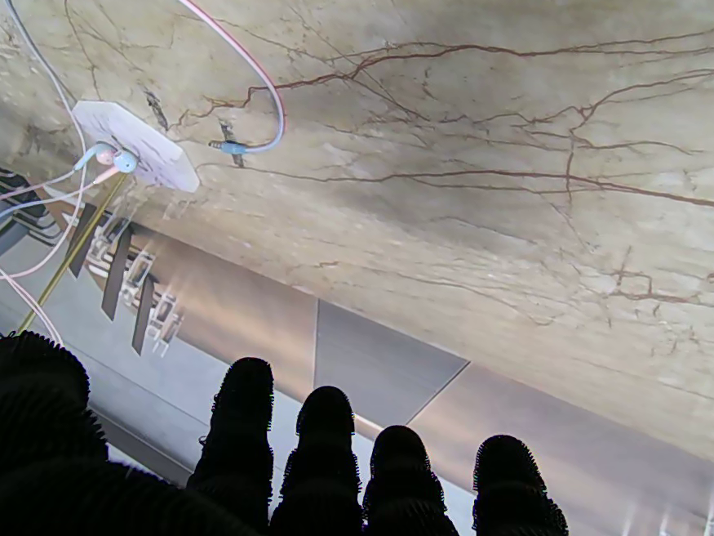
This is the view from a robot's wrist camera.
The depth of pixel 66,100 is 32.3 cm.
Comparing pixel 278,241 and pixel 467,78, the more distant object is pixel 278,241.
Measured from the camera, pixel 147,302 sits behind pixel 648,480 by 16.8 cm.
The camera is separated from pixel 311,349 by 59.8 cm.
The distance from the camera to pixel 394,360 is 56.9 cm.
